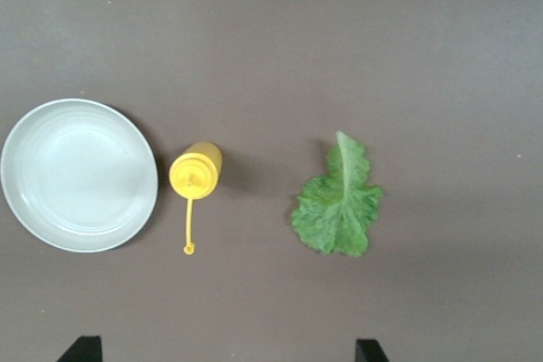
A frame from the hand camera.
> If I crop the image to keep only what lies right of the gripper, will the green lettuce leaf still be in the crop?
yes
> After rotating the image 360 degrees, does the yellow squeeze bottle @ [195, 172] appear to the left of the green lettuce leaf?
yes
> Gripper's trailing side when heading for the yellow squeeze bottle @ [195, 172], camera view: left or right?
right
